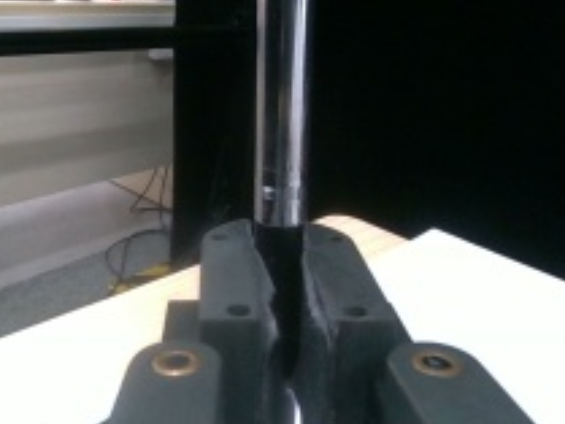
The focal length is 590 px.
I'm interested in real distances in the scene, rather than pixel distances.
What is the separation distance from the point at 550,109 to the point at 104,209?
1.367 metres

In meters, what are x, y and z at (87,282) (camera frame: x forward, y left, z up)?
(1.637, 0.564, -0.203)

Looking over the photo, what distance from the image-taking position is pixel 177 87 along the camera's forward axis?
1.262 m

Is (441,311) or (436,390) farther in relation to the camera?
(441,311)

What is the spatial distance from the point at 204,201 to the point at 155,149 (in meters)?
0.394

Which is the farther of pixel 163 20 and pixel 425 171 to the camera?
pixel 163 20

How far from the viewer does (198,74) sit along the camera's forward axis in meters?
1.289

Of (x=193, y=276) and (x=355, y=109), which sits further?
(x=355, y=109)

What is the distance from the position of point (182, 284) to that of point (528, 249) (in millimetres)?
952

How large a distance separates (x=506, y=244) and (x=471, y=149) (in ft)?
0.673

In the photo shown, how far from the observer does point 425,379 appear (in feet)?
0.213

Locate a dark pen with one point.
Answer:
[282,74]

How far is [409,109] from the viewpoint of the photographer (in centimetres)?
131.9

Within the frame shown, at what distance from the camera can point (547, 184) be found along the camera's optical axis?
116.3cm

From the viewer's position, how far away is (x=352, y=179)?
1.462 metres

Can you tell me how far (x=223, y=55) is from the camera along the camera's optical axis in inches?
51.74

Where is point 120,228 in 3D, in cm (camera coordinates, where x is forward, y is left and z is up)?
(193.0, 55.0, -5.5)

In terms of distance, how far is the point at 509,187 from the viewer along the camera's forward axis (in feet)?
3.979
